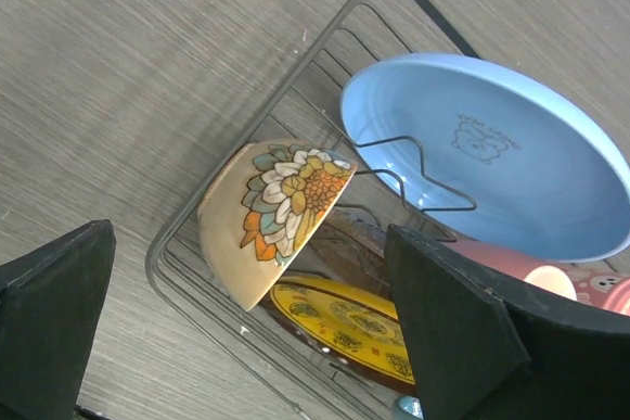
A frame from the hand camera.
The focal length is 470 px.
<question>With col = 1 - int(2 * x / width), which index would the light blue plate near (518, 149) get, column 1 or column 0?
(a) column 0 (b) column 1</question>
<answer>a</answer>
<question>With sorted(objs, key=lambda o: o.x), would the light blue plate near (518, 149) appear before or after a detection at the image's centre column?
(a) before (b) after</question>
<answer>b</answer>
